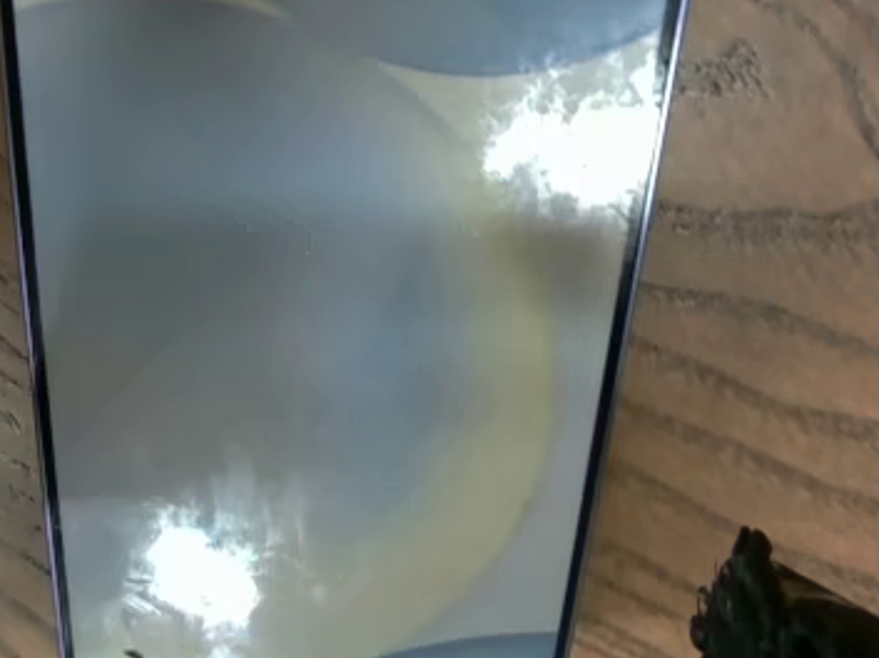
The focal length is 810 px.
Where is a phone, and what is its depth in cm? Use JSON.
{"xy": [342, 48], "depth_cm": 8.9}
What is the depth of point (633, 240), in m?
0.099
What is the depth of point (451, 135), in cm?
9.3
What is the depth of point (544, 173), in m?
0.095
